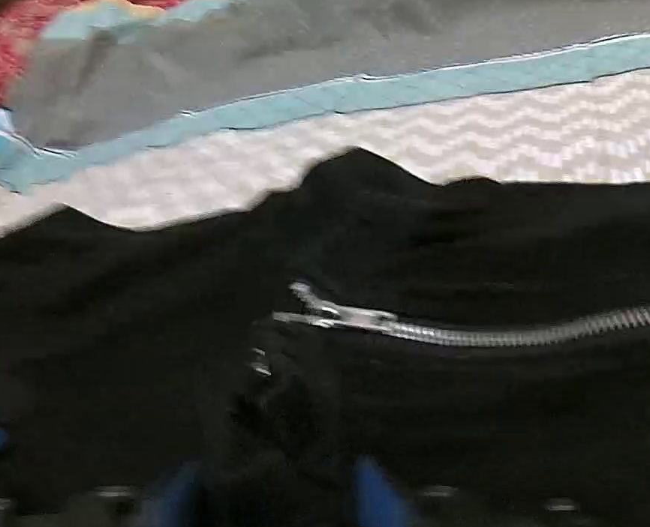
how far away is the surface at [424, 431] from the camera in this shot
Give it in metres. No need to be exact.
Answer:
Roughly 0.16 metres.
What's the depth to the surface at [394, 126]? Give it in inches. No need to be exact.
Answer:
Roughly 19 inches.
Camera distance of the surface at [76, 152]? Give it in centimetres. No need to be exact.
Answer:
Roughly 81 centimetres.
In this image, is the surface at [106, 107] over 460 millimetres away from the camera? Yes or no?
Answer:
Yes.
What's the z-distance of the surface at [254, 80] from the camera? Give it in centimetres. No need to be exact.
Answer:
Roughly 71 centimetres.
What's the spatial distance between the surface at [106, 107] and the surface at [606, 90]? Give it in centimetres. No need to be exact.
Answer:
Roughly 71 centimetres.
